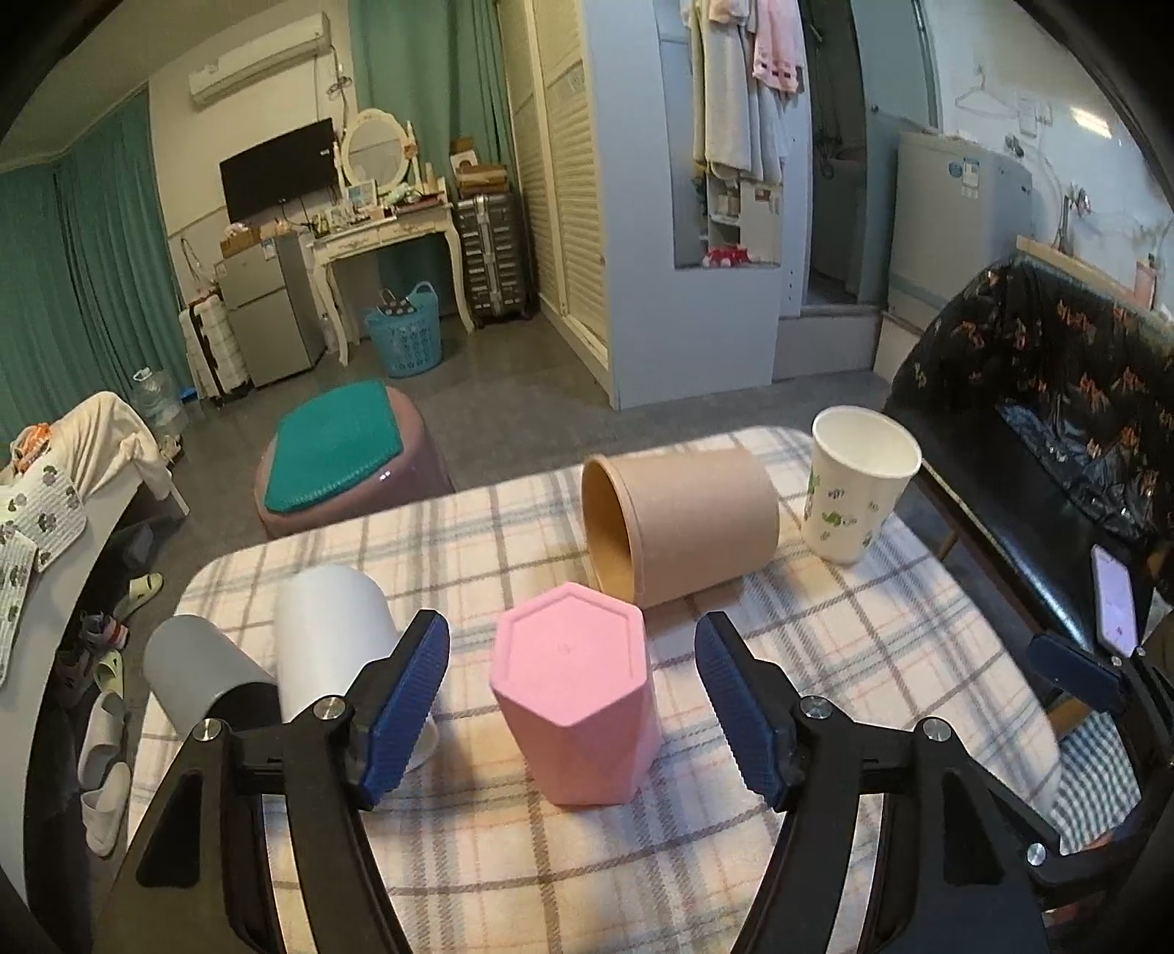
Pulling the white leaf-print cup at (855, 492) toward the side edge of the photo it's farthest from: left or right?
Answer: Left
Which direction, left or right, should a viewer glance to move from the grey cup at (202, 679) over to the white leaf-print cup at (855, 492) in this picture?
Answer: Right
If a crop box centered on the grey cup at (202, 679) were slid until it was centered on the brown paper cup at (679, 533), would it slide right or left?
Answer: Right
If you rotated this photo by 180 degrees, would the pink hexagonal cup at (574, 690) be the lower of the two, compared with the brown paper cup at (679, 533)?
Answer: No
